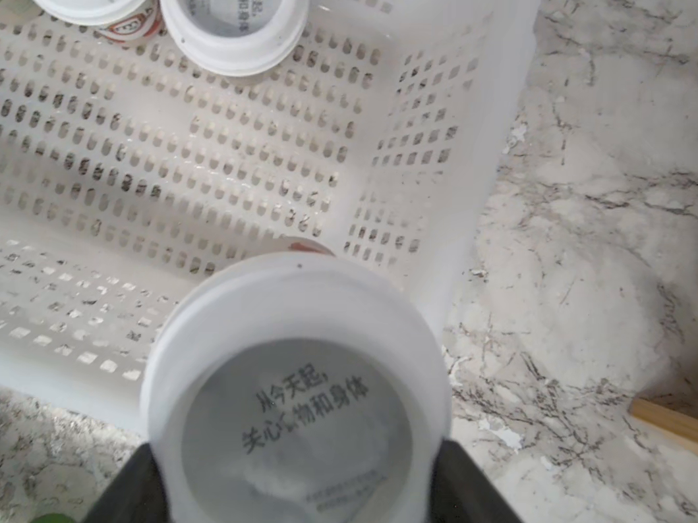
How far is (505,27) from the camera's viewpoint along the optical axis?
19.9 cm

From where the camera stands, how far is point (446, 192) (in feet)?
0.664

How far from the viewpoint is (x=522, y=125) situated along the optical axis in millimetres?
311

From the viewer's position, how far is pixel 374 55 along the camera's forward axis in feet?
0.947

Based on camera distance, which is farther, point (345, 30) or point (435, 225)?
point (345, 30)

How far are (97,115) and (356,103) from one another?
0.167 metres

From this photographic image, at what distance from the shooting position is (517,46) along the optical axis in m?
0.196

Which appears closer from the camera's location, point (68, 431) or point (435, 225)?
point (435, 225)

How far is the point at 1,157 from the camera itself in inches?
9.68

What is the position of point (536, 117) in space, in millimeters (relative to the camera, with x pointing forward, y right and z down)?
(312, 123, -92)

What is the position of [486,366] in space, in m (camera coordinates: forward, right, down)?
(0.318, 0.088, 0.063)

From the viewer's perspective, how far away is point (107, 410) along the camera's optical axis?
17.3cm

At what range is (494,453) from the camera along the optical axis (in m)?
0.323

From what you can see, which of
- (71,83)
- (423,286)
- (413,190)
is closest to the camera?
(423,286)

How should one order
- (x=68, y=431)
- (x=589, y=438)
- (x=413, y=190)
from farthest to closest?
(x=589, y=438), (x=68, y=431), (x=413, y=190)

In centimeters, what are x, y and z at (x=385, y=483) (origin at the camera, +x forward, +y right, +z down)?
(9.2, 0.6, 4.0)

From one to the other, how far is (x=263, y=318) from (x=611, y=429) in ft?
1.084

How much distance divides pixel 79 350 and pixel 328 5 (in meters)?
0.236

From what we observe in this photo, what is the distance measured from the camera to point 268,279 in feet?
0.269

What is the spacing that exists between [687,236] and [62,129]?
16.58 inches

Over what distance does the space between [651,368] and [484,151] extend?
22.8 centimetres

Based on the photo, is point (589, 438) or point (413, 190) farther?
point (589, 438)

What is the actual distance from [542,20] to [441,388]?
30.0 centimetres
